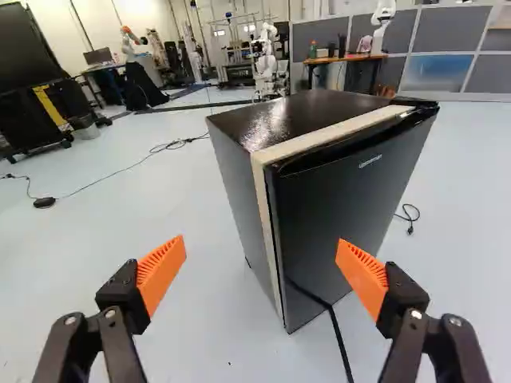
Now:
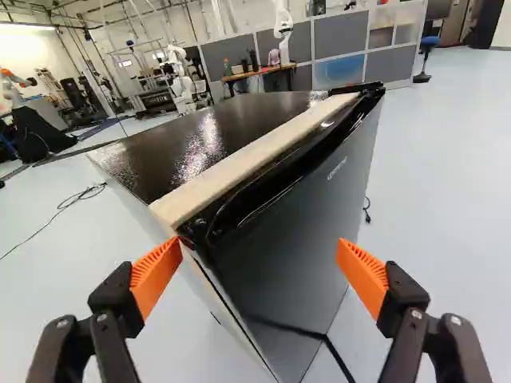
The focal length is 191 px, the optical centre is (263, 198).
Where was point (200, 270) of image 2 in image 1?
[265, 195]
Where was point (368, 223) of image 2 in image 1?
[409, 234]
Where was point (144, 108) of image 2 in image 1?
[226, 80]
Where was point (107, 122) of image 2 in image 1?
[193, 87]
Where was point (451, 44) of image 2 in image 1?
out of view
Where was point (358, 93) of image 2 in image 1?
[413, 107]
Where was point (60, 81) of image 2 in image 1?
[164, 43]
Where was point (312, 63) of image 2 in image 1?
[407, 56]
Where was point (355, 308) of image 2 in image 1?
hidden
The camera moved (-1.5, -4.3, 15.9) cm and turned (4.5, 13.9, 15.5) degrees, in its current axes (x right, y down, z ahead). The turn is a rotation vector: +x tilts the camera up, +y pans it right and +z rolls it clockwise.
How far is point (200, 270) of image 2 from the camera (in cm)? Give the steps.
Same point in image 1: (265, 195)
Lens distortion: small
With the camera's turn undone = (265, 195) rotated by (-4.5, -13.9, -15.5) degrees = (220, 216)
Parallax in y = 216 - 270 = -54 px
Pixels from centre = 216 - 198 = 18 px
Depth = (focal length * move down - pixels from centre * move ahead) / parallax = (191 * (-4.3) - 18 * 15.9) / (-54) = (-821.3 - 286.2) / (-54) = -1107.5 / (-54) = 20.5 cm
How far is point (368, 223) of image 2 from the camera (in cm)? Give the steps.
Same point in image 1: (409, 234)
Lens distortion: small
With the camera's turn undone = (409, 234) rotated by (-4.5, -13.9, -15.5) degrees = (353, 214)
Parallax in x = 353 - 368 = -15 px
Pixels from centre = 353 - 263 = 90 px
Depth = (focal length * move right - pixels from centre * move ahead) / parallax = (191 * (-1.5) - 90 * 15.9) / (-15) = (-286.5 - 1431) / (-15) = -1717.5 / (-15) = 114.5 cm
